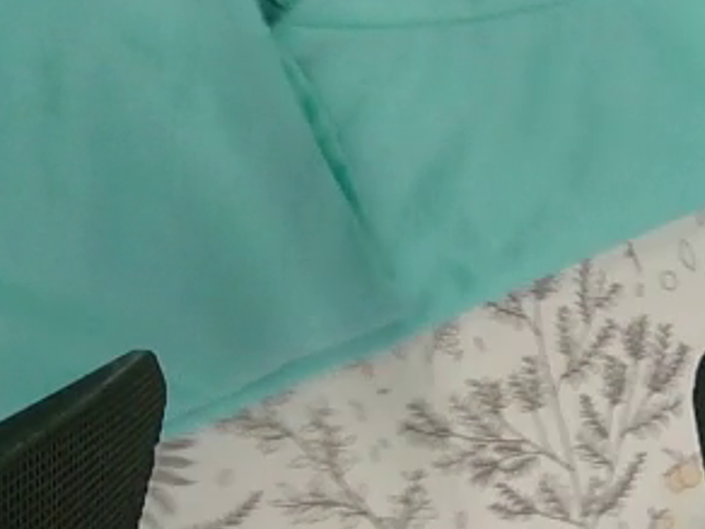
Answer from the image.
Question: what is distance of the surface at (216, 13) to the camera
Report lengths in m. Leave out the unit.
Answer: 0.290

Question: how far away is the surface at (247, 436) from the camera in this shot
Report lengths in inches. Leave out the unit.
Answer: 11.8

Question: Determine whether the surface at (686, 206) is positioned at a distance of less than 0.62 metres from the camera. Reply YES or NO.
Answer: YES.

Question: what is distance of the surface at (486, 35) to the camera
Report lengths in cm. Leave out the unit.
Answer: 30.5

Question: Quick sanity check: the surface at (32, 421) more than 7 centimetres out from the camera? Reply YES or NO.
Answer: YES.

